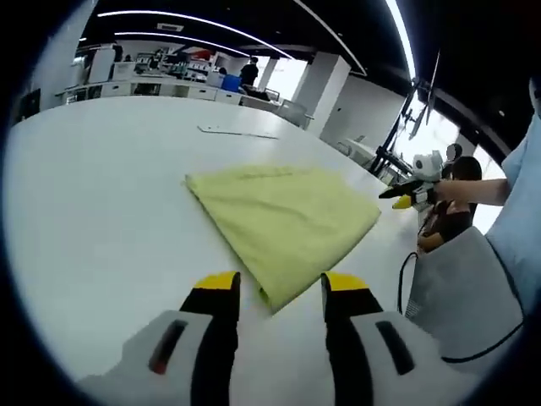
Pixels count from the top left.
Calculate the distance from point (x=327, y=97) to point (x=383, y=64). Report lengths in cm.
175.1 centimetres
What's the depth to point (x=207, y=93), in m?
1.870 metres
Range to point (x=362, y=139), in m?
3.050 metres
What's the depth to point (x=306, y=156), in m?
0.564 metres
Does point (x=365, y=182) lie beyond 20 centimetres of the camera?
yes
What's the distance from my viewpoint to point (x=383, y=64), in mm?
2690 millimetres
